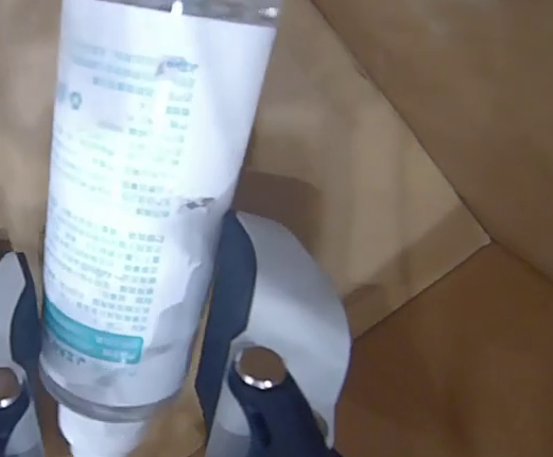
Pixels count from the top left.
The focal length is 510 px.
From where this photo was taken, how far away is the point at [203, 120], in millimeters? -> Looks like 92 mm.
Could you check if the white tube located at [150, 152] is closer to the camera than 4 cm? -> no
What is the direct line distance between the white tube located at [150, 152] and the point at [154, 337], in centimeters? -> Somewhere around 4.1 cm.
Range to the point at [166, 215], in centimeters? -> Approximately 9.7 cm.
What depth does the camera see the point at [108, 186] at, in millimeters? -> Roughly 92 mm from the viewpoint.
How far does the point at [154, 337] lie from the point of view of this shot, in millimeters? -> Somewhere near 107 mm.
